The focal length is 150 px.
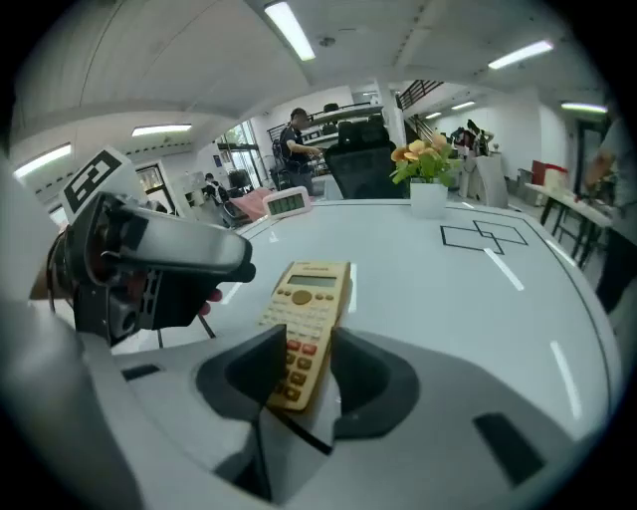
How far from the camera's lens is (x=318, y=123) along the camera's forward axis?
100.67 inches

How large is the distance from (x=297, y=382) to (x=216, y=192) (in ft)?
14.883

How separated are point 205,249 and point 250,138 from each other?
5.771 meters

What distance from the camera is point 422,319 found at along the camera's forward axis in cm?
10.5

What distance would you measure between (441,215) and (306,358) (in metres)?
0.305

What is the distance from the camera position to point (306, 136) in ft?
8.737

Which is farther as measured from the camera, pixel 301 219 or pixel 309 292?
pixel 301 219

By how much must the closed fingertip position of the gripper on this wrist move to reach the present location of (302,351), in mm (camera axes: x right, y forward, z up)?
(0, -10, -16)

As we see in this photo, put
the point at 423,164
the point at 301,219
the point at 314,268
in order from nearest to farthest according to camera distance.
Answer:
the point at 314,268 → the point at 423,164 → the point at 301,219

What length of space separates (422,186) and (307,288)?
253mm

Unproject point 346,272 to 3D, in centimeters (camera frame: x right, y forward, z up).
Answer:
(3.6, 14.9, -1.8)

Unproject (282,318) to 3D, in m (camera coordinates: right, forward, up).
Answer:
(-0.026, 0.129, -0.057)

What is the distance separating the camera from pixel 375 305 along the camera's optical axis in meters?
0.132

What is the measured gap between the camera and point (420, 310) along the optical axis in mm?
112

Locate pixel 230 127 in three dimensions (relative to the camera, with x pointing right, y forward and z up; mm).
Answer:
(-2082, 2907, 3280)

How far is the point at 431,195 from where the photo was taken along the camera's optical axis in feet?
0.676

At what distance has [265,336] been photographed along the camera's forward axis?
3.25 inches

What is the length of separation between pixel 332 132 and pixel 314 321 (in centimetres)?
350.4

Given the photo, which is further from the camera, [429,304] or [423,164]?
[423,164]

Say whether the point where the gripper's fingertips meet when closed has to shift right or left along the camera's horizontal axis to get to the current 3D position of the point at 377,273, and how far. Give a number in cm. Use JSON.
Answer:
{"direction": "right", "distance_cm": 8.4}

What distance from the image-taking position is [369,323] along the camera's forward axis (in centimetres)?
11.9

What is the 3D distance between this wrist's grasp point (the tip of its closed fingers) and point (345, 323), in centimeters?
4.3

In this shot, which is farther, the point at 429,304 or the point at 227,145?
the point at 227,145

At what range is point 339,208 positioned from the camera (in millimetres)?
398

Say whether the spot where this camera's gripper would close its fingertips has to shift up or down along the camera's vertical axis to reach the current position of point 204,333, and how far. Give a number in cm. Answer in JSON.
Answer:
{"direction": "down", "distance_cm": 4.3}

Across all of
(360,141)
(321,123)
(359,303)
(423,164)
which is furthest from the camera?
(321,123)

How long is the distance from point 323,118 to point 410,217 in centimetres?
340.3
